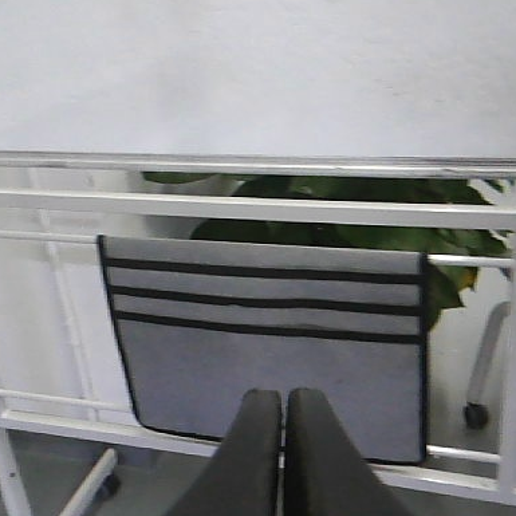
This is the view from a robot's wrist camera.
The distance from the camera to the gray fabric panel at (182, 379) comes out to 89.0 cm.
